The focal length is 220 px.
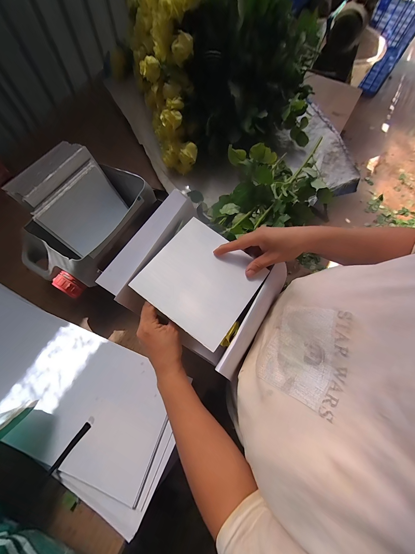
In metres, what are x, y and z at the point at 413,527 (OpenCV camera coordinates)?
(0.122, 0.148, 0.130)

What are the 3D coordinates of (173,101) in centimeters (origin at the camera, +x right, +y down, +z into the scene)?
(-8.4, -43.9, 55.3)

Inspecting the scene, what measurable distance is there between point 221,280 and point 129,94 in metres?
0.829

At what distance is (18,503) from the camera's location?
0.389 m

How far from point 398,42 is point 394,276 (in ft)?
7.910

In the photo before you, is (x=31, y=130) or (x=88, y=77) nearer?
(x=31, y=130)

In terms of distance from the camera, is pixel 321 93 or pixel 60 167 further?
pixel 321 93

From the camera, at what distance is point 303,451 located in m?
0.192

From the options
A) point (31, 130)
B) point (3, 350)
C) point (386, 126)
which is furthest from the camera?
point (386, 126)

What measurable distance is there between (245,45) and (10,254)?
0.907m

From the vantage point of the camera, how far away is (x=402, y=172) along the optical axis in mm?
1670

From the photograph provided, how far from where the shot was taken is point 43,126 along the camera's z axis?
93.8 centimetres

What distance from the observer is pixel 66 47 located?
35.21 inches

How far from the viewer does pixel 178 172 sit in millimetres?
668

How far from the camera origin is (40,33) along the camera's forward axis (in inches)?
31.84

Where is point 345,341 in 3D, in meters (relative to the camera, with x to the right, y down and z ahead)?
(0.138, 0.064, 0.221)

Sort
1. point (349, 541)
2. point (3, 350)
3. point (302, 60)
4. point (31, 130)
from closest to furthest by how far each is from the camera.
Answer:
point (349, 541) → point (3, 350) → point (302, 60) → point (31, 130)

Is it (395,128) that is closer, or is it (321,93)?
(321,93)

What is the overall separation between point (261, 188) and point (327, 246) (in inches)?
6.88

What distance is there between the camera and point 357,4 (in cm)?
104.9

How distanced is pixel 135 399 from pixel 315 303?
374mm

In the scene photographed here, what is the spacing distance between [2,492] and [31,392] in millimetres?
167

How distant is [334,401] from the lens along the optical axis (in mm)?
205
